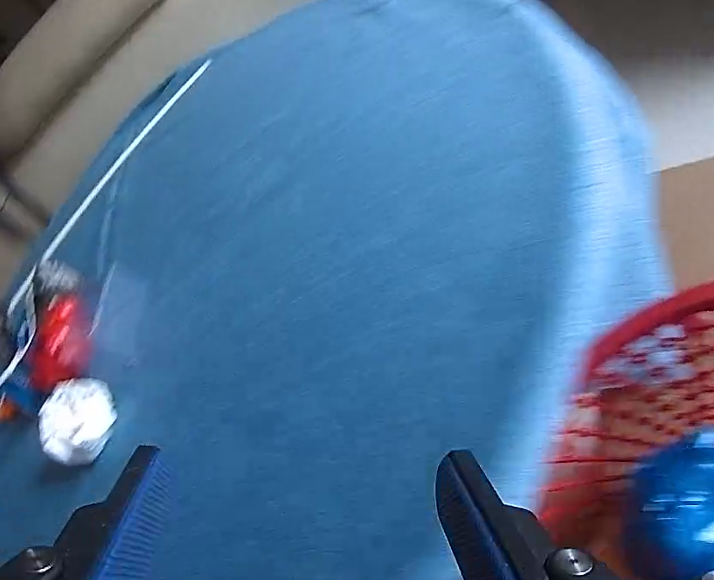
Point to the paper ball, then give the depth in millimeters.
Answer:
(78, 420), 302 millimeters

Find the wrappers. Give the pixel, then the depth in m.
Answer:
(54, 328), 0.393 m

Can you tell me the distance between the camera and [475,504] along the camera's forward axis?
0.319 ft

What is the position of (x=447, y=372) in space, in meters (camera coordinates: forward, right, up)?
(0.212, 0.037, -0.033)

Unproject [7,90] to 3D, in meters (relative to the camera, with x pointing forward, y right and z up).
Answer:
(0.722, -0.589, 0.357)

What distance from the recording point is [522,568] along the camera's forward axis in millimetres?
78

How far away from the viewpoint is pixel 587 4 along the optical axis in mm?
1373

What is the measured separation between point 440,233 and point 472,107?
9.9 cm

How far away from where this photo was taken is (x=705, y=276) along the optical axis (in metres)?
0.328

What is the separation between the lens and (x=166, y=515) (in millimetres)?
251

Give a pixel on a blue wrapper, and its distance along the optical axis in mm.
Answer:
(694, 508), 190 mm

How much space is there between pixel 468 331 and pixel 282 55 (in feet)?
1.580

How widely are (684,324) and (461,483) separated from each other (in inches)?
7.12

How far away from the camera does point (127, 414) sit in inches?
12.92

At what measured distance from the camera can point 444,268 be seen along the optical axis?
245 mm

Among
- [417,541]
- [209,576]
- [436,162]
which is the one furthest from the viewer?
[436,162]

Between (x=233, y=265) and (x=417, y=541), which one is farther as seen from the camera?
(x=233, y=265)

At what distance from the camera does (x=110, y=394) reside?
0.358 meters

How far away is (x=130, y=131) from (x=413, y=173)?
67.1 centimetres

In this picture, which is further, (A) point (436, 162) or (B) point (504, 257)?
(A) point (436, 162)
